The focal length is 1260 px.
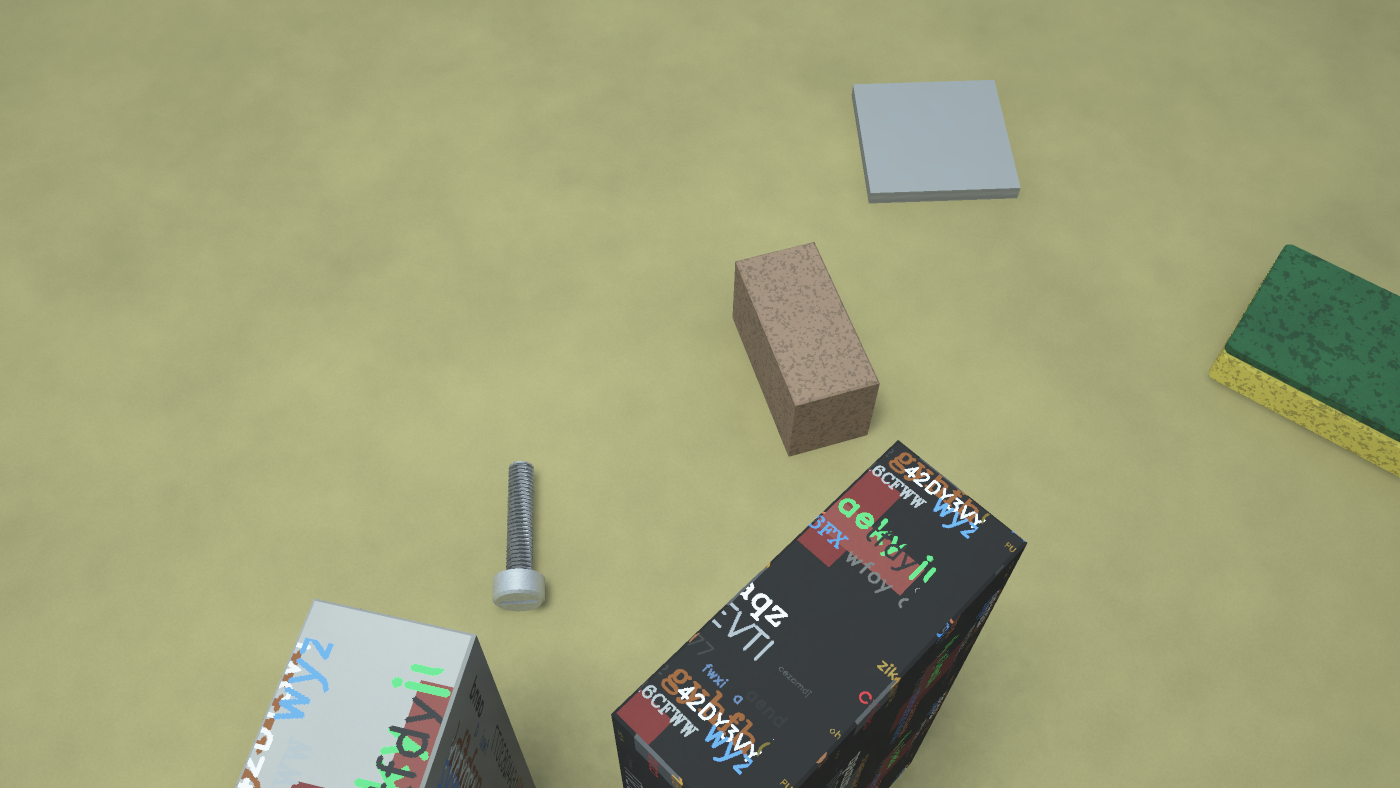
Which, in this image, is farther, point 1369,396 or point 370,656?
point 1369,396

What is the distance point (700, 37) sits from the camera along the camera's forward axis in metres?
0.63

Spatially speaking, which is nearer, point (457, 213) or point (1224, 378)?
point (1224, 378)

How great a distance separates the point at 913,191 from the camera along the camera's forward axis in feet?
1.86

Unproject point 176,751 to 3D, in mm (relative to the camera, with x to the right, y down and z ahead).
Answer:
(-182, 124, 439)

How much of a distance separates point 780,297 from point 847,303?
0.06m

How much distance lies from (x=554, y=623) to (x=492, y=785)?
5.35 inches

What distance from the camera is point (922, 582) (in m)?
0.28

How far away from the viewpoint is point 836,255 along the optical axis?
55.7 centimetres

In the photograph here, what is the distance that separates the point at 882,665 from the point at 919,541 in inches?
1.22

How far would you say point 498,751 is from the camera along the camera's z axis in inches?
12.97

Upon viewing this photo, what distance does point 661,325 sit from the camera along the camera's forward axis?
53.6cm

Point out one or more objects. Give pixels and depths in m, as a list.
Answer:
- box (803, 349): 0.482 m
- tile (934, 142): 0.583 m

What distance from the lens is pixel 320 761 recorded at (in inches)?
10.51

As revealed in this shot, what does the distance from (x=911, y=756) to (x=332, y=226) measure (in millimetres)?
337

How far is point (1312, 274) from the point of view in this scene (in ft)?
1.71

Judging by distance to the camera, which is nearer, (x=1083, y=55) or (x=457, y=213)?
(x=457, y=213)

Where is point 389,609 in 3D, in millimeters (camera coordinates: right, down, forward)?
(-115, 80, 467)
